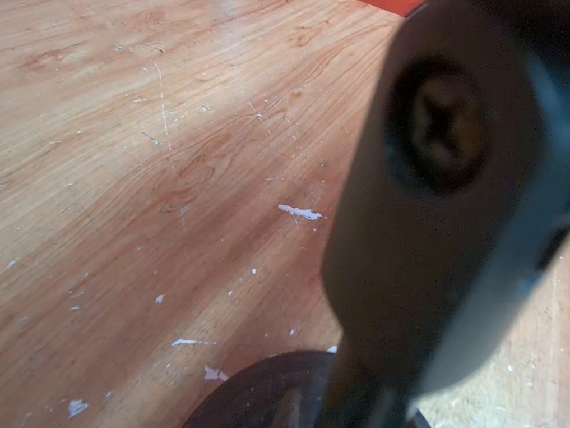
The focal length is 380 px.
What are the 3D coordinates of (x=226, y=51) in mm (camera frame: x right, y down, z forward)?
(-54, -150, 380)

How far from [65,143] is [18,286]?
0.106 metres

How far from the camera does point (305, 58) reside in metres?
0.384

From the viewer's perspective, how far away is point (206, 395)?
0.170 m

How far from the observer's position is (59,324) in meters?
0.192

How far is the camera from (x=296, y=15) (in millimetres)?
460

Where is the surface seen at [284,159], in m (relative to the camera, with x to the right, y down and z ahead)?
(0.002, -0.038, 0.278)

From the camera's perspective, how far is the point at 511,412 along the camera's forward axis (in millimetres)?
165

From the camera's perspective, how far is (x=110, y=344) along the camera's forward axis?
0.186 meters

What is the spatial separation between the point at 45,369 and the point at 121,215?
0.274 ft

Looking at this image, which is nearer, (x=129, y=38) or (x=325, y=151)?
(x=325, y=151)

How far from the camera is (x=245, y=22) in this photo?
433 millimetres

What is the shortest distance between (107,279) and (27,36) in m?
0.279

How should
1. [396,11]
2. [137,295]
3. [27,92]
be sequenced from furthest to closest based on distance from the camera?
[396,11]
[27,92]
[137,295]

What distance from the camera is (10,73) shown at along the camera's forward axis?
328mm

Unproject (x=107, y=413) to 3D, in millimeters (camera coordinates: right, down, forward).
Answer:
(-69, 74, 167)

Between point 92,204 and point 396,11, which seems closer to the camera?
point 92,204

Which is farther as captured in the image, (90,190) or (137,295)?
(90,190)

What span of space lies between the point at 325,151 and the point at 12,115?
22.0cm

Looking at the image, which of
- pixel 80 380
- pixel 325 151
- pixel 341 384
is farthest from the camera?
pixel 325 151

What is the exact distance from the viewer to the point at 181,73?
1.140ft

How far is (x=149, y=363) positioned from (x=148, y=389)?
0.010m

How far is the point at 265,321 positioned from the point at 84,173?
0.495 ft
